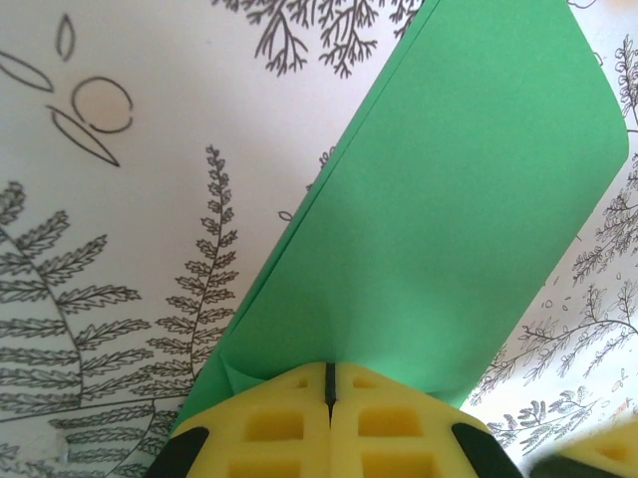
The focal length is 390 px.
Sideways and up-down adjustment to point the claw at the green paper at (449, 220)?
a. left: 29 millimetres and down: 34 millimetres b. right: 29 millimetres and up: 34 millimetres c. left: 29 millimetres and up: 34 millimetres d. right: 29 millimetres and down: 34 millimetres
b. right: 29 millimetres and up: 34 millimetres
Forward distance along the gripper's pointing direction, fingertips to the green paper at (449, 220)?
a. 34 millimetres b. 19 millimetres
b. 19 millimetres
